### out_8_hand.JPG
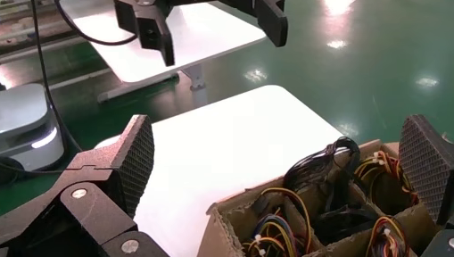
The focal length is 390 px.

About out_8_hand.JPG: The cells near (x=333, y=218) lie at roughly 47.4 centimeters from the camera.
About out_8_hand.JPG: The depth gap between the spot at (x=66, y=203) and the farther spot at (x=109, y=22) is 162.2 centimeters.
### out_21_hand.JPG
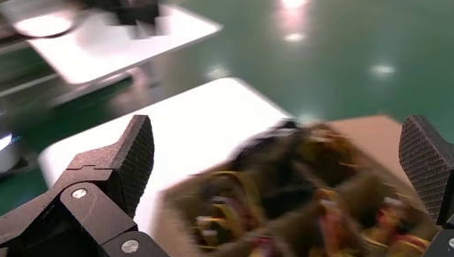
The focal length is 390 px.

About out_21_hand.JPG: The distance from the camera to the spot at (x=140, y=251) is 8.2 centimeters.
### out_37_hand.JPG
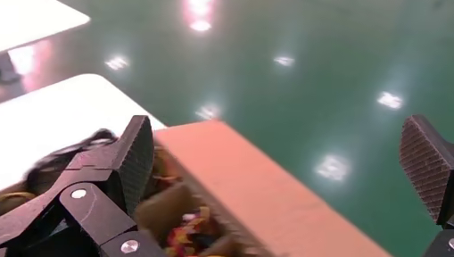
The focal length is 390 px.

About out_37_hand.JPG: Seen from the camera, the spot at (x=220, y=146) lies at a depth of 55.6 centimeters.
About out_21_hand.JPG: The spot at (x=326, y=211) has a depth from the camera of 42.4 centimeters.
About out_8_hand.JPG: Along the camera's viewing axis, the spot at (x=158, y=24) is 28.3 centimeters out.
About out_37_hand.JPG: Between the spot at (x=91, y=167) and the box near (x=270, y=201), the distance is 37.8 centimeters.
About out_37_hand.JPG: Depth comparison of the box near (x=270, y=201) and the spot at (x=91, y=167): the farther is the box near (x=270, y=201).
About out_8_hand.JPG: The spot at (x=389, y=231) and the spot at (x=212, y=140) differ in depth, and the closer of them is the spot at (x=389, y=231).
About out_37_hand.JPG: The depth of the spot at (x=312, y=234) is 44.1 centimeters.
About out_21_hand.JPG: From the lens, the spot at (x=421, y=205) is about 43.6 centimeters away.
